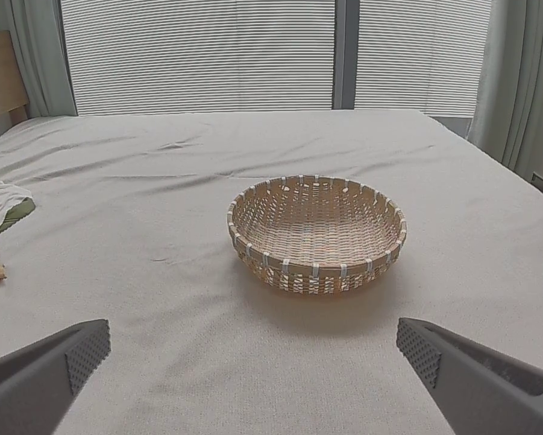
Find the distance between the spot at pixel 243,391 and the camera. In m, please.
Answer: 0.328 m
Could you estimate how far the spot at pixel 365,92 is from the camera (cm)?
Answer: 133.4 cm
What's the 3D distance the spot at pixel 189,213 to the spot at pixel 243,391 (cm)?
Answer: 38.5 cm
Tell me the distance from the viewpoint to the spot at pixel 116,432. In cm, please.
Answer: 27.9 cm
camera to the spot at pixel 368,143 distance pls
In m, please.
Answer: 0.964 m
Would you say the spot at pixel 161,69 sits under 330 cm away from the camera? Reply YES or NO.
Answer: YES
